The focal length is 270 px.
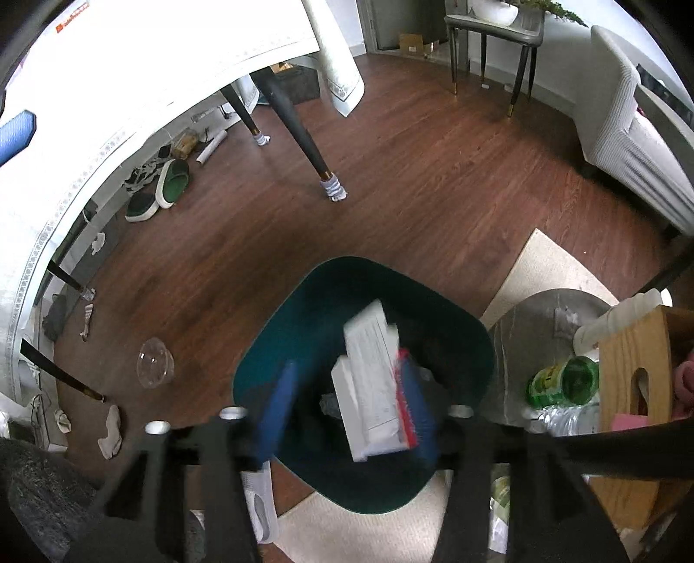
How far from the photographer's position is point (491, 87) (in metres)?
0.979

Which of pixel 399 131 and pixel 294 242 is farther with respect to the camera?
pixel 399 131

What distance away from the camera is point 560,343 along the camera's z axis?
1.096ft

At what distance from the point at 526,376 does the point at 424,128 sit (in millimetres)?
900

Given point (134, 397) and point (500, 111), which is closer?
point (134, 397)

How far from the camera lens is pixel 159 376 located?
0.571m

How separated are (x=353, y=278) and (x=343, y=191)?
18.51 inches

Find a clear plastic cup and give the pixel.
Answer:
[155, 364]

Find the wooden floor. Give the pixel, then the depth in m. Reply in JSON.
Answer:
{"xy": [412, 182], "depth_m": 0.712}

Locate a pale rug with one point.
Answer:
(369,537)

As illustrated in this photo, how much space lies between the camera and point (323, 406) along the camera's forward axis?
461mm

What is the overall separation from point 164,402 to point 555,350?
2.904 ft

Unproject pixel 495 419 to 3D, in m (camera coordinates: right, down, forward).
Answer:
(0.219, 0.188, 0.315)

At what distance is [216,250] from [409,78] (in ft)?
4.417

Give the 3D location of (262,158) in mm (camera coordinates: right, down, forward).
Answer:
(-326, -519, 908)

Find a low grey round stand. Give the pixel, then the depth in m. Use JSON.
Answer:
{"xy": [534, 321], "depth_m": 0.362}

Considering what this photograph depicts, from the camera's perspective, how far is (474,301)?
20.93 inches

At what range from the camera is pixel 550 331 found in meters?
0.347

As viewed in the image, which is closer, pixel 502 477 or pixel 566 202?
pixel 502 477

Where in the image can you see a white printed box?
[373, 381]

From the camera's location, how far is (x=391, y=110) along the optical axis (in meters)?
0.927

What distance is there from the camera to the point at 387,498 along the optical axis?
0.628ft

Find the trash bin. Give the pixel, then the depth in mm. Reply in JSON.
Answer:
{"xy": [295, 329], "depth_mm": 325}
